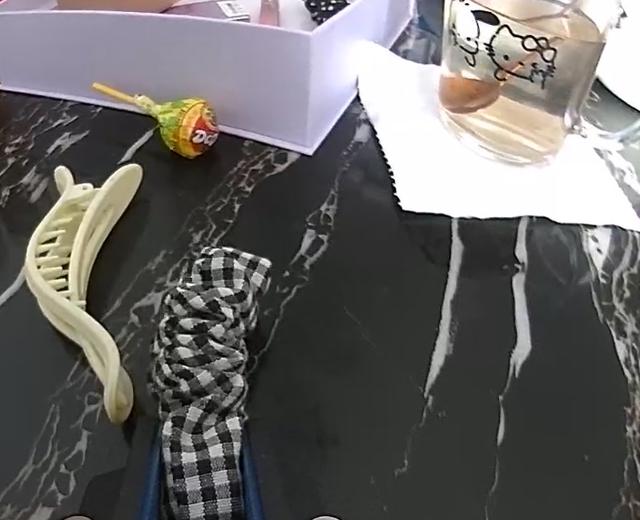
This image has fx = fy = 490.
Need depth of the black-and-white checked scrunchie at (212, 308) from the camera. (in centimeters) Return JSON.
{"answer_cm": 12.1}

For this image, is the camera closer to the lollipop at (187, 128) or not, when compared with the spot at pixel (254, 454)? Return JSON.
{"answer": false}

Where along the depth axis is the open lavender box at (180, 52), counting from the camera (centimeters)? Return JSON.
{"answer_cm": 20.5}

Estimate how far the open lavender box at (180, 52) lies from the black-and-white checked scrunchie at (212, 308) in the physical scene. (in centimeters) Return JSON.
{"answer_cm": 14.0}

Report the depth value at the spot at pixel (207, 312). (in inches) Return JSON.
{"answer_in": 4.7}

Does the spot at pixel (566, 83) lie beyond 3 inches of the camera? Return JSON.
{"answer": true}

